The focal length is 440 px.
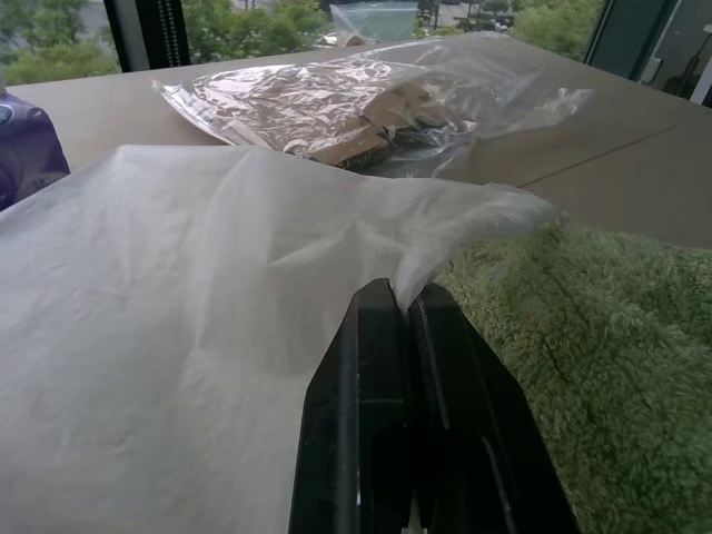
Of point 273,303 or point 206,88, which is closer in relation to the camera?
point 273,303

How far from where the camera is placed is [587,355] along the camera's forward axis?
0.311ft

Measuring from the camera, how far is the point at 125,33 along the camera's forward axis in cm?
81.3

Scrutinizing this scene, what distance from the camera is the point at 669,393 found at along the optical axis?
0.088 meters

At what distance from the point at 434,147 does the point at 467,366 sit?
0.310m

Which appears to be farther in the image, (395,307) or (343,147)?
(343,147)

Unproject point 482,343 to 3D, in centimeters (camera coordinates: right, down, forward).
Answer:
(2.1, 1.2, 7.3)

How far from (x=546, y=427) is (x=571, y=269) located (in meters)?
0.044

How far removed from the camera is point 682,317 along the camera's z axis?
102mm

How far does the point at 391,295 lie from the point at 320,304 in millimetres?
31

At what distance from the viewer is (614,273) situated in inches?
4.38

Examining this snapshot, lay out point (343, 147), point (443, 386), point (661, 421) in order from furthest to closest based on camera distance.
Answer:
point (343, 147) > point (661, 421) > point (443, 386)

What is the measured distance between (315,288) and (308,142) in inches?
9.03

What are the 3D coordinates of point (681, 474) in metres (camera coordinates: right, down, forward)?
(0.060, 0.037, 0.080)

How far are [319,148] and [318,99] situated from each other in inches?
3.33

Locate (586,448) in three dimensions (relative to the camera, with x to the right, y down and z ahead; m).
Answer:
(0.045, 0.035, 0.085)

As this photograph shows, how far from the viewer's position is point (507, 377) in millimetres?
67

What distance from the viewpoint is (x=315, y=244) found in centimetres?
12.2

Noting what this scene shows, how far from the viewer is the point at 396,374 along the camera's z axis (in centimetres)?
6.3

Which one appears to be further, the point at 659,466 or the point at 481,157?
the point at 481,157

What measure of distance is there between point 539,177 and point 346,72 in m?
0.202

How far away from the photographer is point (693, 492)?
7.9 centimetres

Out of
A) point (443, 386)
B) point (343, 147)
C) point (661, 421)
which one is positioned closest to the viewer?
point (443, 386)
